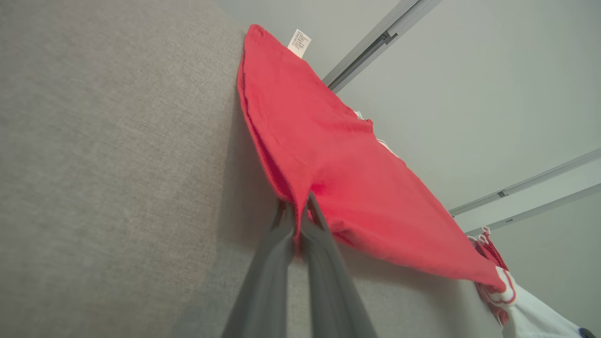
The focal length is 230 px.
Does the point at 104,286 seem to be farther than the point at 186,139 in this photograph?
No

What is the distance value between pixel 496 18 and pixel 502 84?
0.723 ft

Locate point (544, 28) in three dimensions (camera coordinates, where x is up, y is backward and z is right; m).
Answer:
(0.415, -0.580, 0.671)

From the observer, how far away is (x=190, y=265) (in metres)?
0.115

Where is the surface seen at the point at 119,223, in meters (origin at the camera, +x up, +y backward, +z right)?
(-0.020, -0.103, -0.083)

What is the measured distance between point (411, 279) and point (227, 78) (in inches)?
11.32

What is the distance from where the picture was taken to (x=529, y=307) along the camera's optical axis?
0.741 ft

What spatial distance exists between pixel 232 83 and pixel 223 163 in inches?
3.63

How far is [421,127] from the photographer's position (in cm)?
82.9

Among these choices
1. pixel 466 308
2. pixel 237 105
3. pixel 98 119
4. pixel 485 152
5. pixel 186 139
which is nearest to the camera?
pixel 98 119

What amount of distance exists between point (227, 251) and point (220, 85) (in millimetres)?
139

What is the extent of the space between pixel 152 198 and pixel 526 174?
141.4 centimetres

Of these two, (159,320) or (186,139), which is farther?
(186,139)

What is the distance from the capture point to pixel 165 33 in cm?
18.2

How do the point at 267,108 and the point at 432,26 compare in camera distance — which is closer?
the point at 267,108

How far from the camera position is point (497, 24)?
1.901ft

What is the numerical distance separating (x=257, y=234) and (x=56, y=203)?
97mm

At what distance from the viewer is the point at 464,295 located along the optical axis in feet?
1.174

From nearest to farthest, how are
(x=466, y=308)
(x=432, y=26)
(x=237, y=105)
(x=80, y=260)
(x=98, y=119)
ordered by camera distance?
1. (x=80, y=260)
2. (x=98, y=119)
3. (x=237, y=105)
4. (x=466, y=308)
5. (x=432, y=26)

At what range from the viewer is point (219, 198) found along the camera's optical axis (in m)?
0.141

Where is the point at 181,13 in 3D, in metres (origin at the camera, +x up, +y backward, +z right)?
(0.160, -0.214, -0.114)

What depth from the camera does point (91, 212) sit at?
0.098 meters

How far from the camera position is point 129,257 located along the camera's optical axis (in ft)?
0.328
